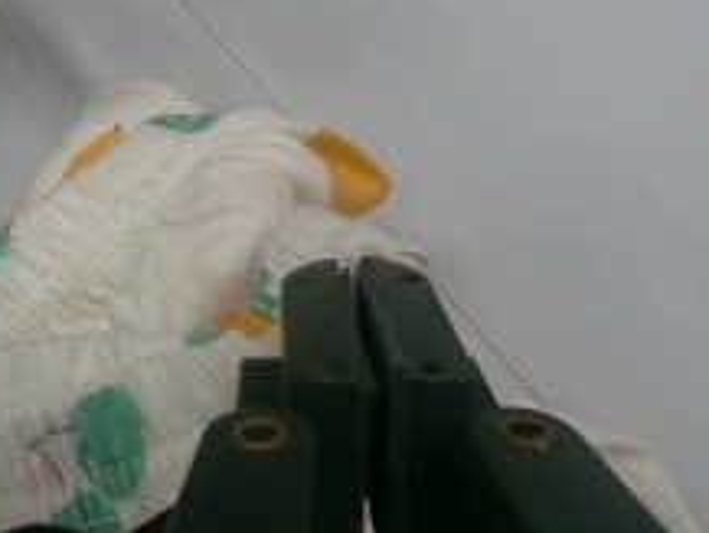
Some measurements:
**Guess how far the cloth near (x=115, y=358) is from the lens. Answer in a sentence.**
The depth is 111 mm.

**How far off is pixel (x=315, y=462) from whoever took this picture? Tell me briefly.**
66 mm or so.

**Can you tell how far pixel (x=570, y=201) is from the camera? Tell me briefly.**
207 mm or so.

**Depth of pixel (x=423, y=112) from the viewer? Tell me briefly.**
Looks like 227 mm.

